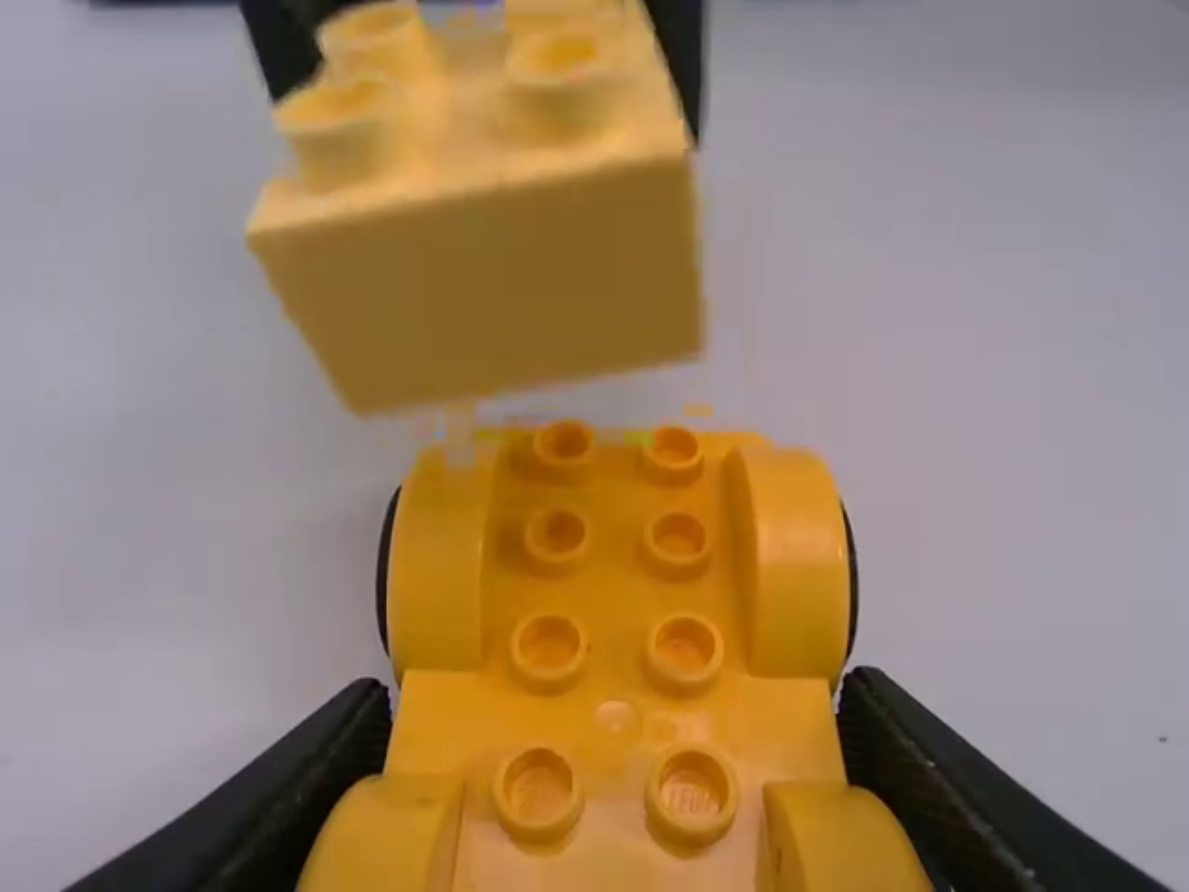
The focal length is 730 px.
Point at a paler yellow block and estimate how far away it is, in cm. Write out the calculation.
Position in the image: (476, 231)
Opposite edges: (248, 229), (689, 157)
Apparent span = sqrt((689 - 248)^2 + (229 - 157)^2) = 447 px
Physical span ≈ 3.1 cm
Distance from the camera = focal length * physical span / apparent span = 730 * 3.1 / 447 = 5.1 cm
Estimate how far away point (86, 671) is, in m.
0.109
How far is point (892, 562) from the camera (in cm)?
12.4
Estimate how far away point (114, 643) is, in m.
0.112
